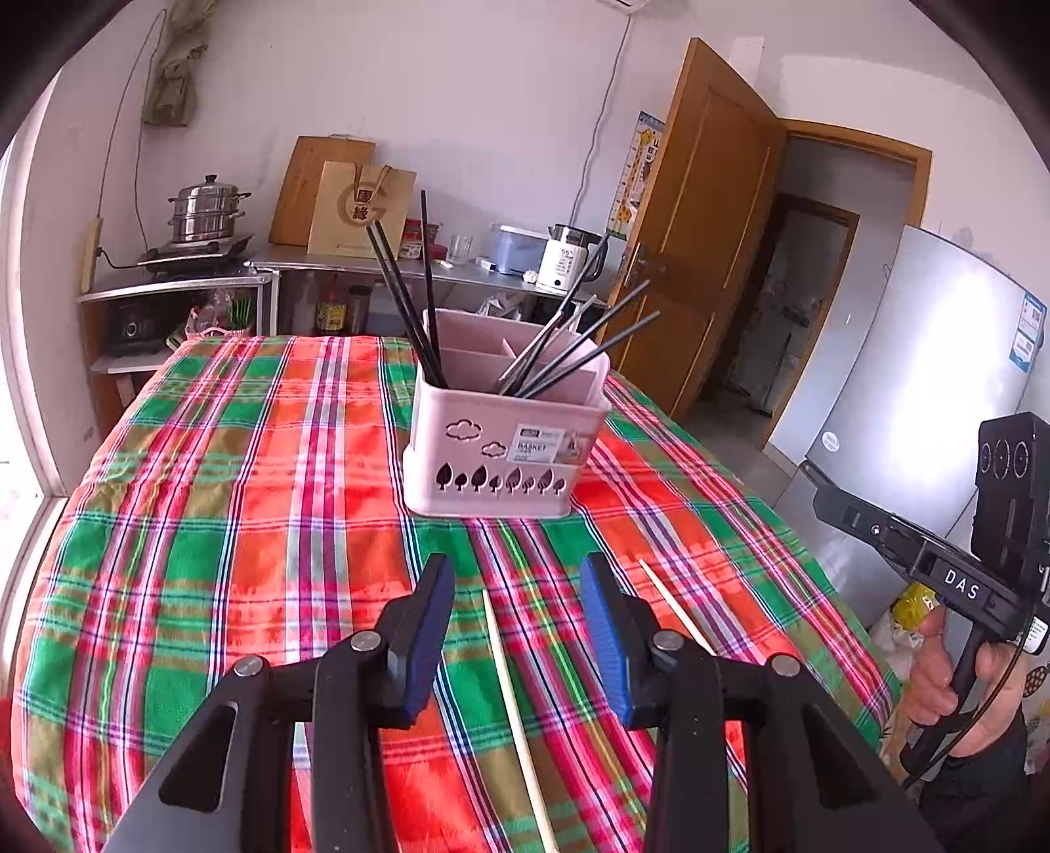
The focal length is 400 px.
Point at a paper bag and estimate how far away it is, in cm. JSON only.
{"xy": [355, 197], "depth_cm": 99.5}
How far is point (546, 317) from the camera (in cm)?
163.3
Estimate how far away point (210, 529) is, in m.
0.228
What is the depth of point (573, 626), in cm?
26.3
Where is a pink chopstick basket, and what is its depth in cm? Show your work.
Position in the image: (483, 454)
Opposite edges: (413, 409), (595, 438)
Apparent span = √((595 − 413)² + (438 − 409)²) = 184 px
Physical span ≈ 14.2 cm
Distance from the camera = focal length × physical span / apparent span = 400 × 14.2 / 184 = 30.9 cm
